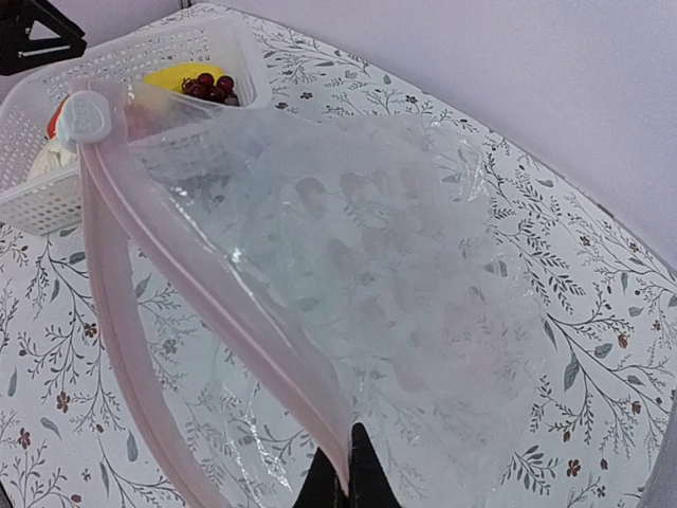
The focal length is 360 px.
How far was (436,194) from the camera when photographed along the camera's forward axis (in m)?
0.378

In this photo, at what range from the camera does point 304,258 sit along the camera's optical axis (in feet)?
1.067

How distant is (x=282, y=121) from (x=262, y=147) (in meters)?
0.045

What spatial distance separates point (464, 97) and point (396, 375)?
39.5 cm

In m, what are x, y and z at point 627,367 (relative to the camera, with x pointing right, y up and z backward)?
(0.302, -0.121, -0.281)

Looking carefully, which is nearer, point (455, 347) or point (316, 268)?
point (455, 347)

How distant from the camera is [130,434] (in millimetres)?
233

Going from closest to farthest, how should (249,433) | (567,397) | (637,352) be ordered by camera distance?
1. (249,433)
2. (567,397)
3. (637,352)

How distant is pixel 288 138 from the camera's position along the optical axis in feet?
1.241

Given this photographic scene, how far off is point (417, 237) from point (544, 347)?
0.539ft

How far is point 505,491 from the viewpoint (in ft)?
0.740

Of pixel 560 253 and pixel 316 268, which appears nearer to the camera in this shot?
pixel 316 268

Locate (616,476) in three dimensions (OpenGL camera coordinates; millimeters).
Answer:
(260, -212, -223)

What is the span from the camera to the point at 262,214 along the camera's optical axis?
1.124 feet

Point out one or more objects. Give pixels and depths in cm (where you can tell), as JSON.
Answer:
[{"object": "zip-top bag", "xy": [359, 265], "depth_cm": 32.5}, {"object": "pink zipper strip", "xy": [159, 254]}]

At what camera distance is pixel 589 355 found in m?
0.288

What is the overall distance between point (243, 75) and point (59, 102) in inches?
11.60

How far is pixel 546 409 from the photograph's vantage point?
262 millimetres
